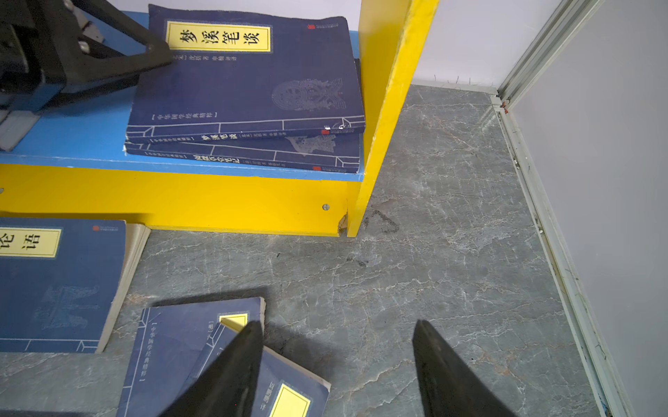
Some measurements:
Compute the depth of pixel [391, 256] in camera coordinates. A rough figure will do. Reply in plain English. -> That's 316 mm.
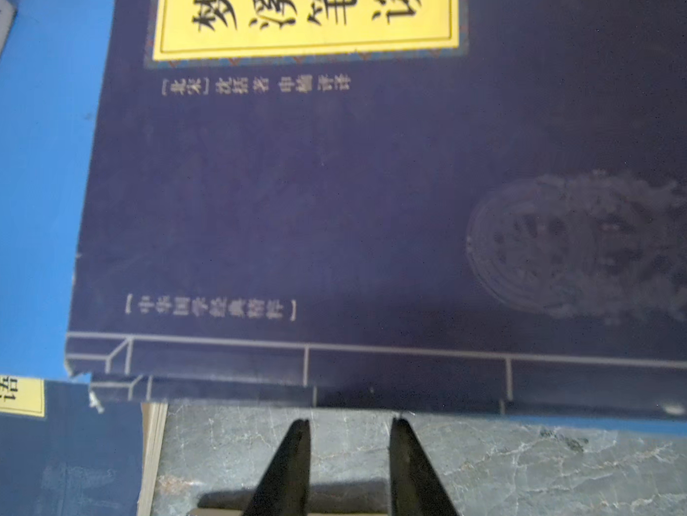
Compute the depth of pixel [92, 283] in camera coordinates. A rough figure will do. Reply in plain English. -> That's 92 mm.
